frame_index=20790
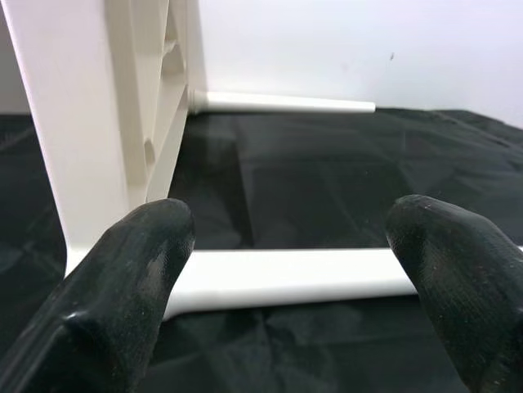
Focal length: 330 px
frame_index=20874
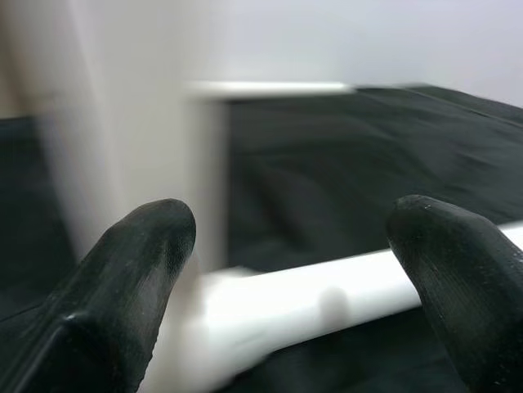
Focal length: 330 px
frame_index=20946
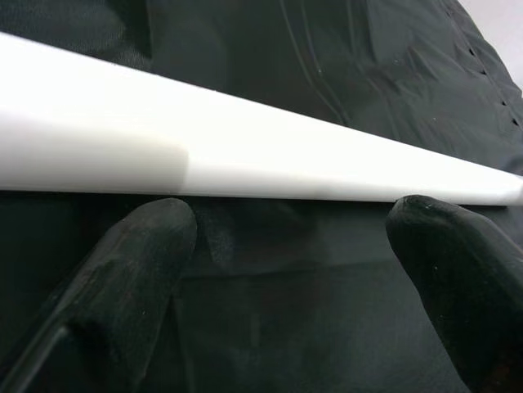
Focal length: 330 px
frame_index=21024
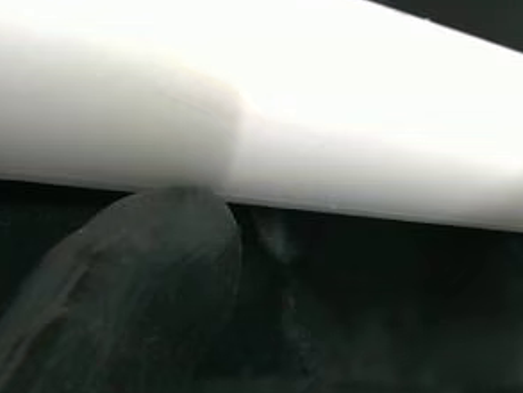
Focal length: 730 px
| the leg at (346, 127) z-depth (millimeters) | 108 |
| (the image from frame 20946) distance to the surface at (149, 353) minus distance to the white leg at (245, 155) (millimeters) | -38 |
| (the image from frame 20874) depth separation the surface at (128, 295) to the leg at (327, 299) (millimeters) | 99 |
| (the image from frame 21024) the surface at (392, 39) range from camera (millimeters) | 112 |
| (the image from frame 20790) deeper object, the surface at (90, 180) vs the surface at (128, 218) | surface at (90, 180) |
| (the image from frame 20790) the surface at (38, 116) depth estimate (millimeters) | 147 |
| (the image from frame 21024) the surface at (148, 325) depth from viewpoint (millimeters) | 74 |
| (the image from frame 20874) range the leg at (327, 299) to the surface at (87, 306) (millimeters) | 125 |
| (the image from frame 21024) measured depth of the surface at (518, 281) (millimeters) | 149 |
